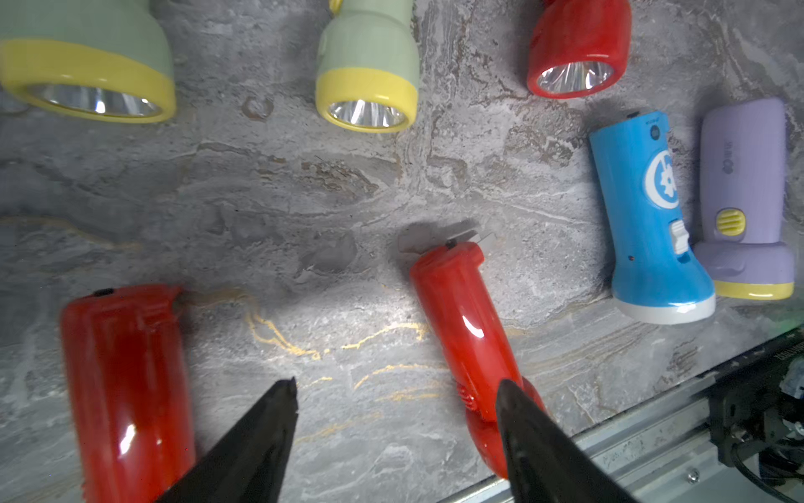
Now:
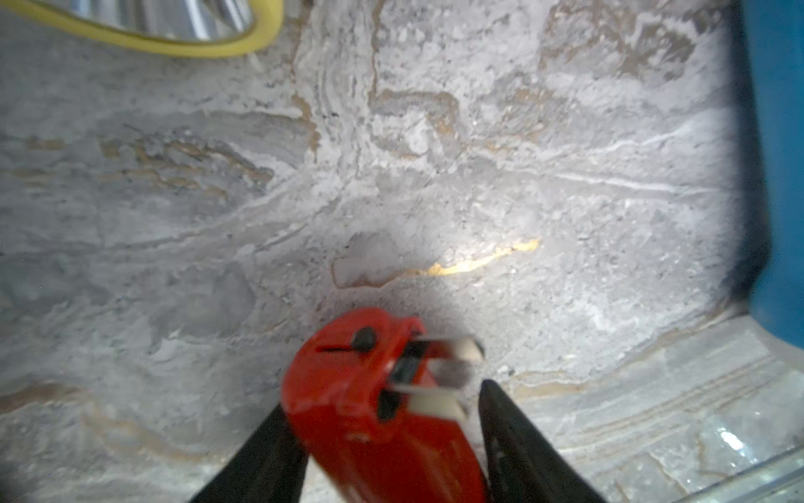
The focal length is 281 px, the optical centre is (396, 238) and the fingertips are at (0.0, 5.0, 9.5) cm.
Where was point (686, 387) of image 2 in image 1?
[585, 341]
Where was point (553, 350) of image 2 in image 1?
[510, 305]
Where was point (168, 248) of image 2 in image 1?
[319, 218]
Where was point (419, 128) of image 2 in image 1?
[448, 174]
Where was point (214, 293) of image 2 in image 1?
[336, 246]
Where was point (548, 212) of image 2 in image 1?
[507, 224]
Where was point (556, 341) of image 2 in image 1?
[511, 300]
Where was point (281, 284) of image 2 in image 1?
[371, 246]
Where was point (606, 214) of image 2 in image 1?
[536, 228]
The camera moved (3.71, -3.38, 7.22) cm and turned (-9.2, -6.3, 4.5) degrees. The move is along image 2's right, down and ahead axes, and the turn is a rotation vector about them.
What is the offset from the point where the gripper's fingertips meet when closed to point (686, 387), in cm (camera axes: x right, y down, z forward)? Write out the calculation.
Same point in image 1: (585, 341)
Lens distortion: small
Without the rotation = (585, 341) rotated by (9.2, 6.3, -4.5) degrees = (630, 282)
Shift in y = 282 - 387 = -105 px
Pixels from centre = 282 - 238 = 44 px
Depth = (focal length * move down - pixels from centre * move ahead) / shift = (281 * (-3.38) - 44 * 7.22) / (-105) = (-949.78 - 317.68) / (-105) = -1267.46 / (-105) = 12.1 cm
Right of the camera ≈ 12.5 cm
Down from the camera ≈ 6.0 cm
From the fingertips = (right, down, depth) - fingertips = (12.5, 6.0, 12.1) - (0.0, 5.0, 9.5) = (12.5, 1.0, 2.6) cm
Between the fingers? no
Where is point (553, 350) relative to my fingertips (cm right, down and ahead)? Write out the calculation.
Same point in image 1: (510, 305)
Lens distortion: small
Without the rotation = (510, 305) rotated by (9.2, 6.3, -4.5) degrees = (548, 250)
Shift in y = 250 - 350 = -100 px
Pixels from centre = 250 - 238 = 12 px
Depth = (focal length * move down - pixels from centre * move ahead) / shift = (281 * (-3.38) - 12 * 7.22) / (-100) = (-949.78 - 86.64) / (-100) = -1036.42 / (-100) = 10.4 cm
Right of the camera ≈ 5.8 cm
Down from the camera ≈ 3.9 cm
From the fingertips = (right, down, depth) - fingertips = (5.8, 3.9, 10.4) - (0.0, 5.0, 9.5) = (5.8, -1.1, 0.9) cm
Between the fingers? no
